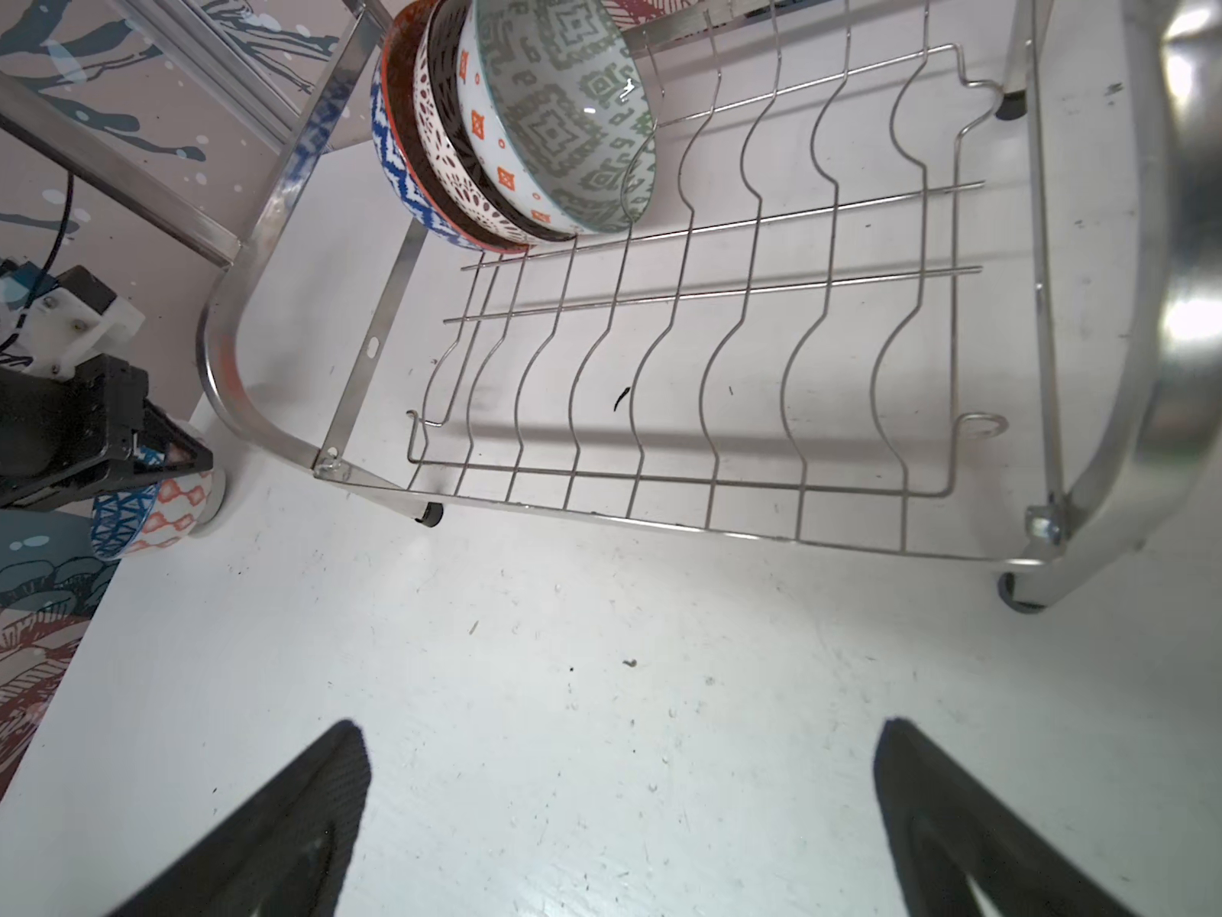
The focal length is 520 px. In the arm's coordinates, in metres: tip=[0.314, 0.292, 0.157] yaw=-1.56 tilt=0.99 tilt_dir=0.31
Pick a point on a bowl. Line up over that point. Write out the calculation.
Bowl: at (556, 103)
Going straight down, the gripper lands at: (763, 729)
Gap right in the picture ≈ -0.061 m
Gap up in the picture ≈ 0.299 m
Picture right, in the arm's axes = (cos(yaw), sin(yaw)) = (cos(-1.56), sin(-1.56)) = (0.011, -1.000)
Picture up, in the arm's axes = (-sin(yaw), cos(yaw)) = (1.000, 0.011)
Move = gap right × picture right + gap up × picture up = -0.061 × (0.011, -1.000) + 0.299 × (1.000, 0.011) = (0.298, 0.064) m
New position = tip + move = (0.314, 0.292) + (0.298, 0.064) = (0.612, 0.356) m
Length of the move = √(0.298² + 0.064²) = 0.305 m
Lined up before moving (within 0.02 m)? 0.305 ≥ 0.02, so no
